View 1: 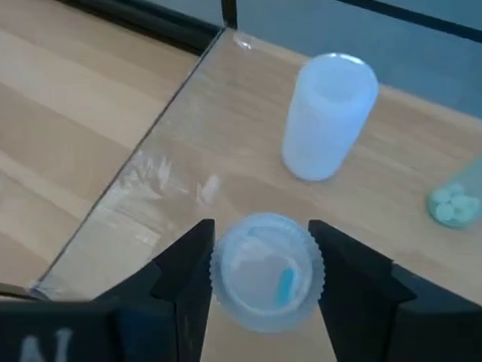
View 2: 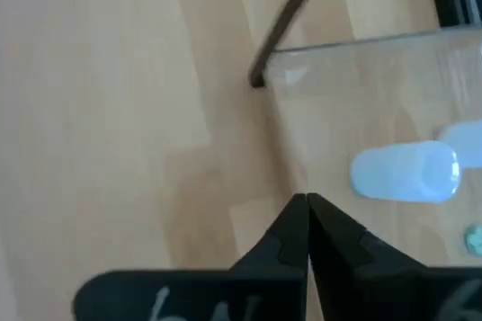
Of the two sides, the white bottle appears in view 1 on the right.
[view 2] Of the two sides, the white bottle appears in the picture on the right.
